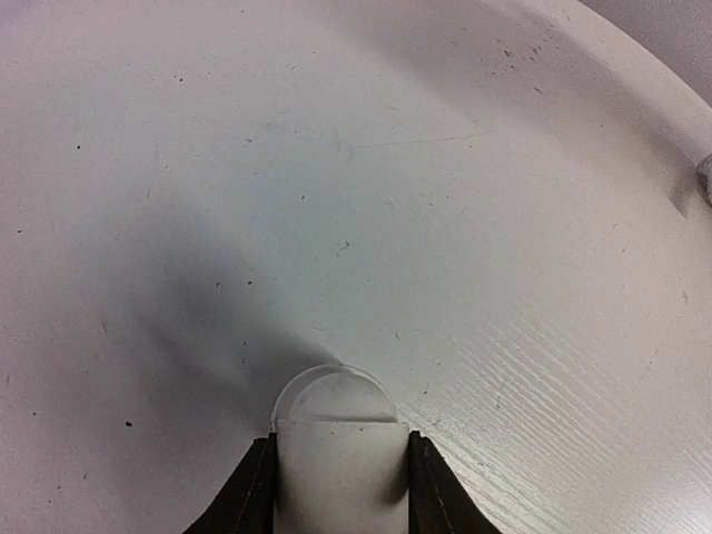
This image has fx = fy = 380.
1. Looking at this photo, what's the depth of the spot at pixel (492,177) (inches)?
Around 6.6 inches.
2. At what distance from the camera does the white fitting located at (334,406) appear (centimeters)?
Around 8.3 centimeters.
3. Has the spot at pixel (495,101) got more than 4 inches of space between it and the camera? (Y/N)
Y.
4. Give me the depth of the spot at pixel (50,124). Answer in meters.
Around 0.176 meters.
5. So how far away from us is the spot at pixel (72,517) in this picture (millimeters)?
Around 107 millimeters.
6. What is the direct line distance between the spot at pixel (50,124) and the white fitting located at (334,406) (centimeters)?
Around 23.6 centimeters.
